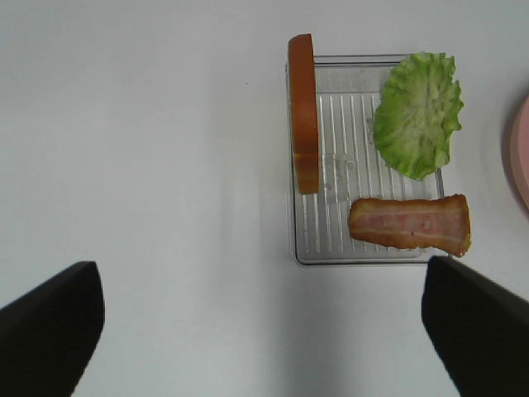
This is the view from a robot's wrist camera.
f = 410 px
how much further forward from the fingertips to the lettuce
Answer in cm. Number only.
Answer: 28.3
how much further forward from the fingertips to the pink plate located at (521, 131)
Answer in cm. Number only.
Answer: 28.7
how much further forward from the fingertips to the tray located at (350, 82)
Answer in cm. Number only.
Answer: 32.6
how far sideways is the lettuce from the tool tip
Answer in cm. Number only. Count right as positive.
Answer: +15.0
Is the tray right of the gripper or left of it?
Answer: right
